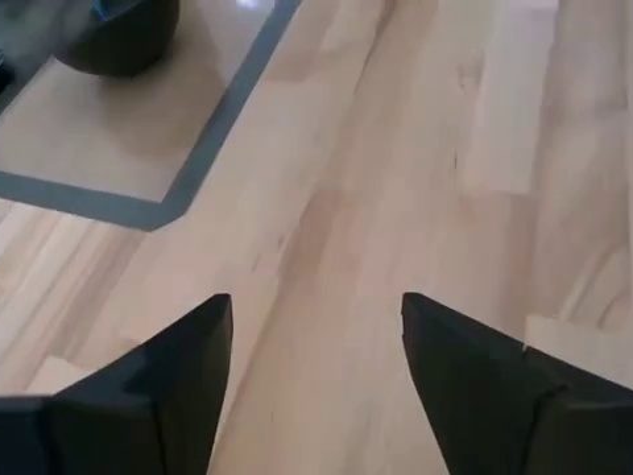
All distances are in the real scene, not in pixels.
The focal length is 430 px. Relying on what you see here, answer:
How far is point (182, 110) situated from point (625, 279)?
1.141 ft

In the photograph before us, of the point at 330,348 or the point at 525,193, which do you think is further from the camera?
the point at 525,193

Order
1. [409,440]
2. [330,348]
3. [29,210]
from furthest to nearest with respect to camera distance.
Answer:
1. [29,210]
2. [330,348]
3. [409,440]

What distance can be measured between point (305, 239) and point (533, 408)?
0.756ft

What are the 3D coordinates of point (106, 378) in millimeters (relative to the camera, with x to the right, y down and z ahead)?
(-31, 21, 61)

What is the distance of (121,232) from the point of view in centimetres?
31.3

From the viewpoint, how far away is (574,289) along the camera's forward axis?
0.815 ft

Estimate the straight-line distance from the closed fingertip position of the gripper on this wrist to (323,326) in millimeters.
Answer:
148

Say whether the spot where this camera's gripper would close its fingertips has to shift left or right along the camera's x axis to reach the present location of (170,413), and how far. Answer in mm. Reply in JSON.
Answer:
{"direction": "left", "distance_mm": 23}

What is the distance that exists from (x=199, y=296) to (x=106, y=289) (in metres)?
0.072

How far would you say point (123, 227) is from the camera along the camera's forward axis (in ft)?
1.036

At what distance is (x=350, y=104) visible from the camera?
1.150ft

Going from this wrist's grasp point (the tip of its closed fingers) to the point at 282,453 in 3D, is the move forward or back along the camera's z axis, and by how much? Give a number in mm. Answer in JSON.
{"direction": "forward", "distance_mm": 111}

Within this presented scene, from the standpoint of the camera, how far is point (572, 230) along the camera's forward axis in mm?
268

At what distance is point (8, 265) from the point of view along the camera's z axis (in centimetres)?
31.3

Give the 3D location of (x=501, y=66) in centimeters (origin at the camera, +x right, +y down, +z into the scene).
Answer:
(14.6, -13.6, 35.2)

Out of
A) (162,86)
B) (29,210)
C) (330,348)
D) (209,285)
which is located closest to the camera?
(330,348)

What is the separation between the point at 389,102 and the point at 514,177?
0.113 m

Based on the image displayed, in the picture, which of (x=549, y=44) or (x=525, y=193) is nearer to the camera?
(x=525, y=193)

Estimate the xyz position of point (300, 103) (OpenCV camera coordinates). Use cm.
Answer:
(-1.5, -11.2, 35.9)

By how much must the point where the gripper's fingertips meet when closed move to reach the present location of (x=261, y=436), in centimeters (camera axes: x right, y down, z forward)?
(-3.1, 8.7, 11.7)

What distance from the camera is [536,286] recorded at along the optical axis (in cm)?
25.2

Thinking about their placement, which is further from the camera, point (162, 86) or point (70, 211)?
point (162, 86)

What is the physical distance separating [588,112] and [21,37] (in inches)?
23.44

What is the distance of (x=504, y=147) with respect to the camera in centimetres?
30.9

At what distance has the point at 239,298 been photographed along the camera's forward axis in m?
0.271

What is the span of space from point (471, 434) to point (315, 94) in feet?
1.069
